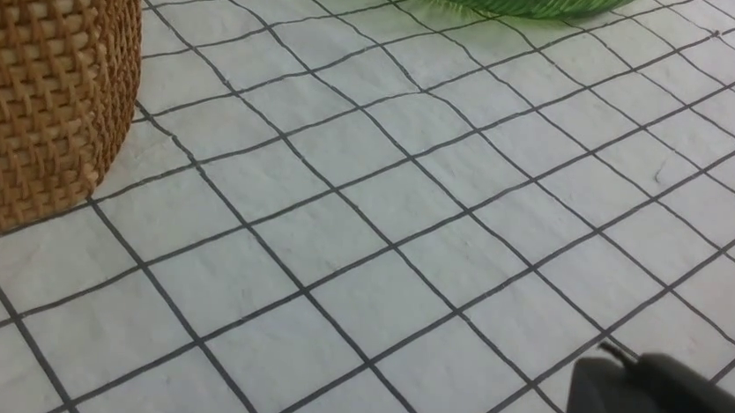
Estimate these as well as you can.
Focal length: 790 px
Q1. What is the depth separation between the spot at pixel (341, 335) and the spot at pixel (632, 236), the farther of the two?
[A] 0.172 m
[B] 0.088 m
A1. B

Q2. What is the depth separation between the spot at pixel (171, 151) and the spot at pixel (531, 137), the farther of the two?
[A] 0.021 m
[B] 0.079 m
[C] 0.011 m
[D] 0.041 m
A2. B

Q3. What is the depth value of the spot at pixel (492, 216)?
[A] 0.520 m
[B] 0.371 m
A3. B

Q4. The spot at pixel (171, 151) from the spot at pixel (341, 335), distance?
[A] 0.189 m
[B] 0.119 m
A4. B

